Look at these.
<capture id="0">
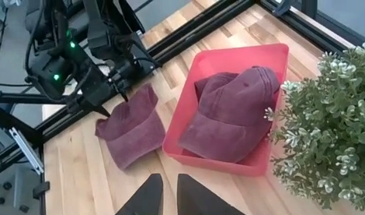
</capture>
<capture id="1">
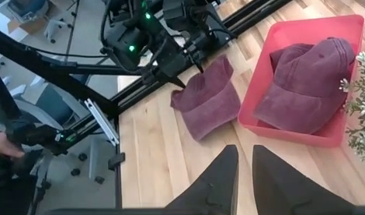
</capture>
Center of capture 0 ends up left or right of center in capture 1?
Right

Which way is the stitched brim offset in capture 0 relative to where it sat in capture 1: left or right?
Left

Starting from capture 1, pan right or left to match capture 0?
Right

